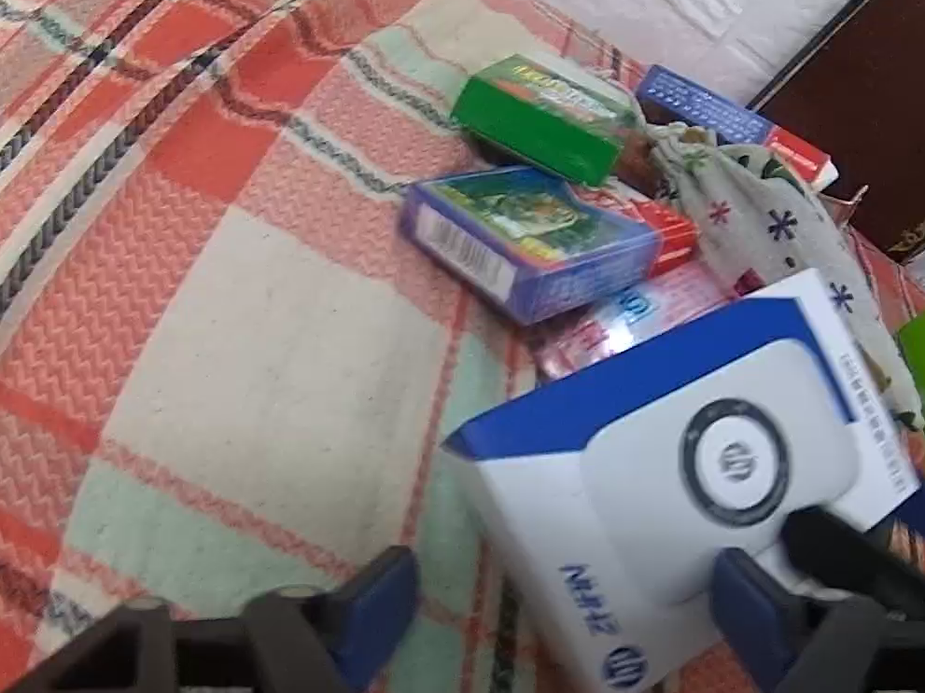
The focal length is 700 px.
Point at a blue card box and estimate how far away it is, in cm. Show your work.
Position in the image: (527, 241)
Endpoints: (409, 189), (618, 291)
Apparent size = sqrt((618 - 409)^2 + (291 - 189)^2) = 233 px
Real size: about 7.2 cm
Depth = focal length * real size / apparent size = 700 * 7.2 / 233 = 21.6 cm
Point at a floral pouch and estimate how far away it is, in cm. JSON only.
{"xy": [768, 208], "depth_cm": 23.5}
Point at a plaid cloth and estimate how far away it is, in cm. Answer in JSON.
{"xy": [112, 263], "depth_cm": 15.0}
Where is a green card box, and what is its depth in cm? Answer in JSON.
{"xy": [546, 118], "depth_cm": 22.8}
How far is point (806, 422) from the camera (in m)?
0.179
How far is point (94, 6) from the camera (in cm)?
18.0
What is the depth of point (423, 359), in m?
0.193
